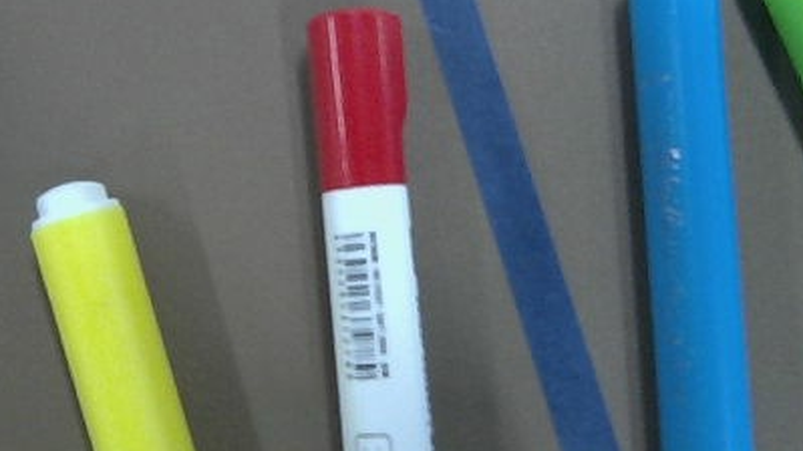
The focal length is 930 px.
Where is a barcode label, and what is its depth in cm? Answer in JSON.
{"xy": [359, 294], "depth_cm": 15.6}
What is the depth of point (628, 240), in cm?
17.2
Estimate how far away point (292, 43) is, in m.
0.18
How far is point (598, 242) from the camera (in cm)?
17.2
